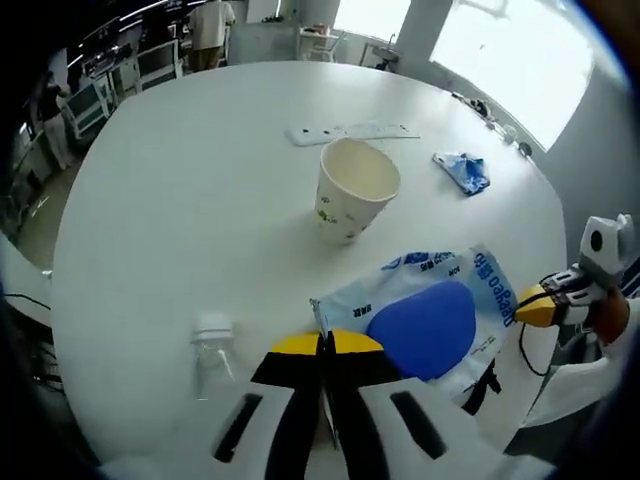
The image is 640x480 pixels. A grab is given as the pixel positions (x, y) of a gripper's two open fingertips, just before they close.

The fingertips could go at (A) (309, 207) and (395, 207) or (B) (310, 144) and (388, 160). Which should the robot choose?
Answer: A

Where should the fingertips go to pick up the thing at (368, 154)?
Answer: [[305, 170], [397, 209]]

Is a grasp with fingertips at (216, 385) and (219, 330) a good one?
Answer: No

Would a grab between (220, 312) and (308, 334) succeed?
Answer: No

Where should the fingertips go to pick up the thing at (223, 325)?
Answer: [[192, 335], [251, 355]]

